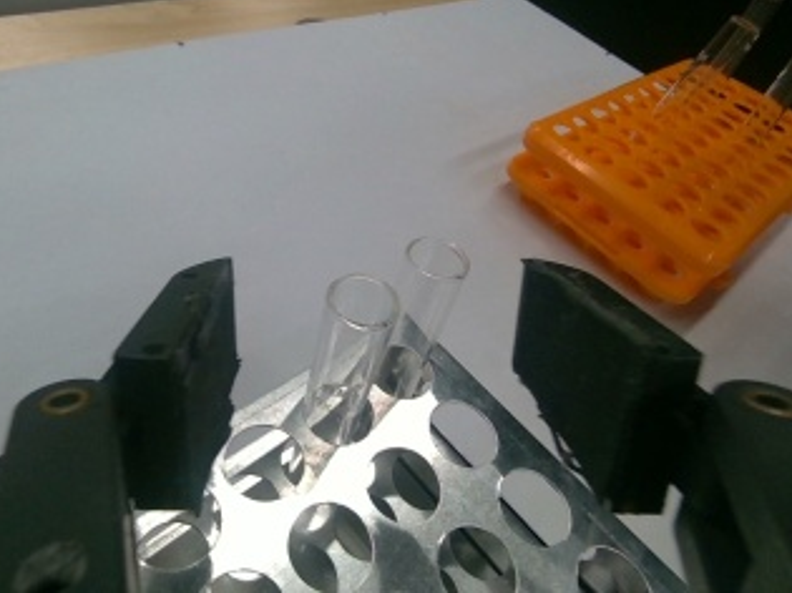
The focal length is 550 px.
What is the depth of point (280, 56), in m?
0.40
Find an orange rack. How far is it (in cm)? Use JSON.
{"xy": [667, 187], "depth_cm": 29.6}
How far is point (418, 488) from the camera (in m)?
0.13
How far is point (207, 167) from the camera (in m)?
0.30
